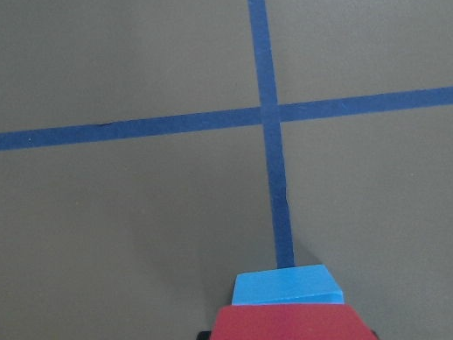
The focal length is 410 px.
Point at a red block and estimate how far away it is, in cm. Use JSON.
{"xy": [291, 322], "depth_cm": 13.9}
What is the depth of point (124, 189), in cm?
22.7
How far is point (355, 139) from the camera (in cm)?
22.7
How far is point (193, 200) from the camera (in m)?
0.23
